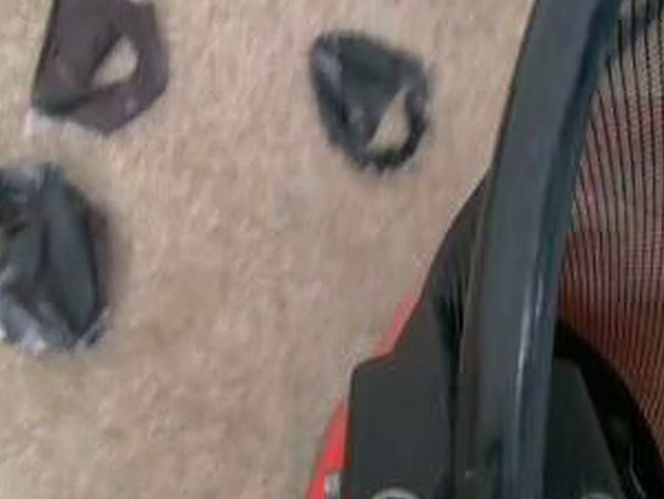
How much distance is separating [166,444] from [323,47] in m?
0.176

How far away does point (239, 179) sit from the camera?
37.3cm

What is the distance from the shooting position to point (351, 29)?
40.1 centimetres

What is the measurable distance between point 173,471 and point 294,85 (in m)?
0.162

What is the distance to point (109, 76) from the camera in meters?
0.367

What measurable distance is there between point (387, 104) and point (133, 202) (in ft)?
0.457

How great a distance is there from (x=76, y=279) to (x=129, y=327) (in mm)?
29

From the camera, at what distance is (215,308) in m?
0.360

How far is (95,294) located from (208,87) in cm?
9.7

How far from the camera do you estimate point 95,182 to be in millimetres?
357

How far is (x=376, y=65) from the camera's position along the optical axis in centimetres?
40.1

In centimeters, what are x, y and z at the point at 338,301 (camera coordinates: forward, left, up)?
(37.4, -0.4, -2.1)

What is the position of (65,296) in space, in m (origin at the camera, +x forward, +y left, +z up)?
(0.342, 0.124, -0.017)

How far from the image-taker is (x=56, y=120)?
0.358 m

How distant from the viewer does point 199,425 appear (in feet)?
1.145

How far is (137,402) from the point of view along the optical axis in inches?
13.58

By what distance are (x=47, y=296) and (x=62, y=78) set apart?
0.081 m

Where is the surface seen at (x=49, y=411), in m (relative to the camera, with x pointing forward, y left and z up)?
(0.336, 0.130, -0.057)
